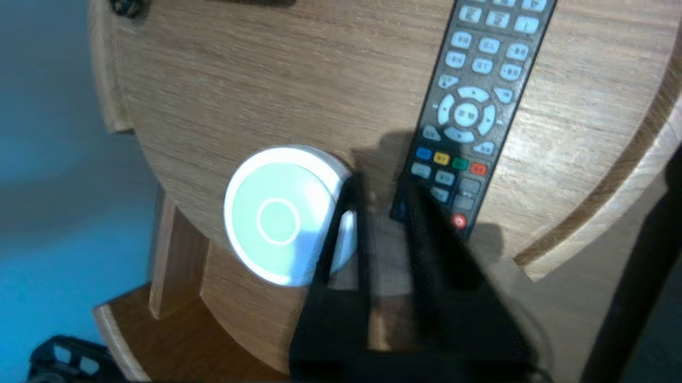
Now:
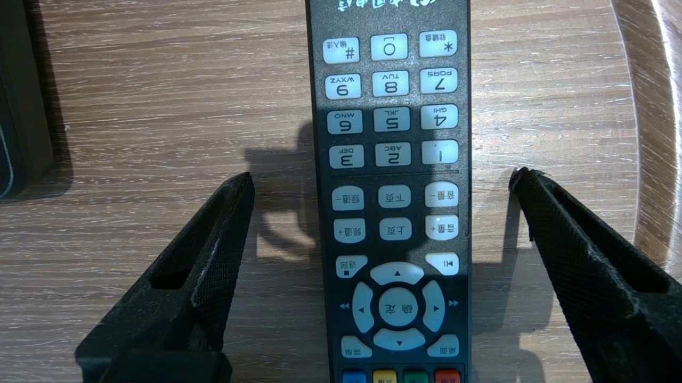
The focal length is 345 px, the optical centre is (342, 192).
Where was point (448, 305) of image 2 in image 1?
[496, 121]
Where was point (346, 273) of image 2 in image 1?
[444, 84]
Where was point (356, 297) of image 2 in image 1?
[443, 102]
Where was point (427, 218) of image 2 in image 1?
[504, 64]
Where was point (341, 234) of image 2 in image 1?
[449, 60]
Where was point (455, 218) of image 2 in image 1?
[520, 68]
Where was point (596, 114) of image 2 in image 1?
[647, 39]
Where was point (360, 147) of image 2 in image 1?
[480, 9]
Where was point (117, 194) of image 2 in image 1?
[320, 16]
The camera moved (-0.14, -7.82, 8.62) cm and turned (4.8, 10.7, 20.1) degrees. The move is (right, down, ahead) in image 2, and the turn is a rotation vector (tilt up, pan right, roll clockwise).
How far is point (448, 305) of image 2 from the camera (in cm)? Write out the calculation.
Match in image 1: (496, 121)
Lens distortion: small
With the camera's turn undone = (496, 121) rotated by (-4.8, -10.7, -20.1) degrees = (397, 119)
Shift in y = 119 − 305 = -186 px
Pixels from centre = 119 − 192 = -73 px
Depth = (focal length × move down − pixels from centre × move ahead) ÷ shift = (345 × (-7.82) − (-73) × 8.62) ÷ (-186) = (-2697.9 − (-629.26)) ÷ (-186) = -2068.64 ÷ (-186) = 11.1 cm
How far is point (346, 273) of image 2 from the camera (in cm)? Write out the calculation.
Match in image 1: (444, 84)
Lens distortion: small
With the camera's turn undone = (444, 84) rotated by (-4.8, -10.7, -20.1) degrees = (341, 101)
Shift in y = 101 − 273 = -172 px
Pixels from centre = 101 − 192 = -91 px
Depth = (focal length × move down − pixels from centre × move ahead) ÷ shift = (345 × (-7.82) − (-91) × 8.62) ÷ (-172) = (-2697.9 − (-784.42)) ÷ (-172) = -1913.48 ÷ (-172) = 11.1 cm
